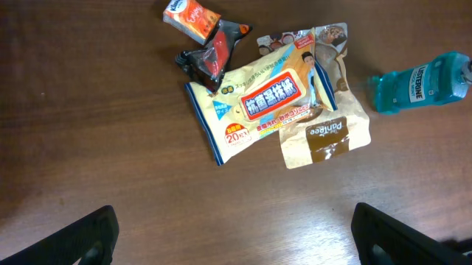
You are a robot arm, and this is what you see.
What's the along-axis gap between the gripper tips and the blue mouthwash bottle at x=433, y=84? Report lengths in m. Around 0.276 m to go.
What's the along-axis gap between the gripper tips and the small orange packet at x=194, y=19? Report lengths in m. Around 0.326 m to go.
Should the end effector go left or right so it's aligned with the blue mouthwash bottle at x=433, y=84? For the blue mouthwash bottle at x=433, y=84, it's right.
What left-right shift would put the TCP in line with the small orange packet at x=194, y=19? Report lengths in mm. 63 mm to the left, approximately.
